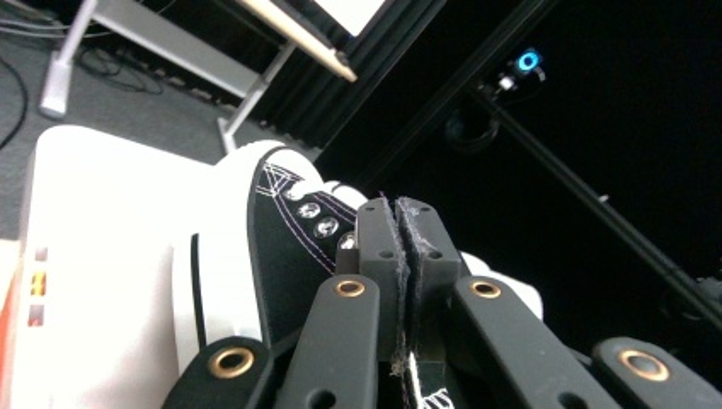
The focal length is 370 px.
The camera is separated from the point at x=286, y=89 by 2.177 meters.
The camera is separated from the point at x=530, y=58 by 1.365 meters.
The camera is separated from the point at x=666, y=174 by 1.031 meters.
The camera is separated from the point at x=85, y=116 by 1.395 meters.
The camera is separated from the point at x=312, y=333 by 0.060 meters.
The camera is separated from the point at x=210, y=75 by 1.774 meters.
